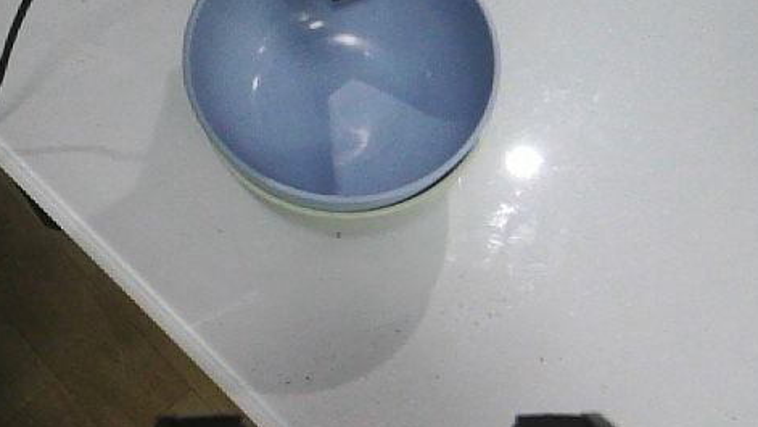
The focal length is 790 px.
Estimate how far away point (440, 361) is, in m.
0.38
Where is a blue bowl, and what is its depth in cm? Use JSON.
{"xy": [343, 103], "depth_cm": 41.2}
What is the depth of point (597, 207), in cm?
41.0
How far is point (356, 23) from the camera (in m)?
0.41
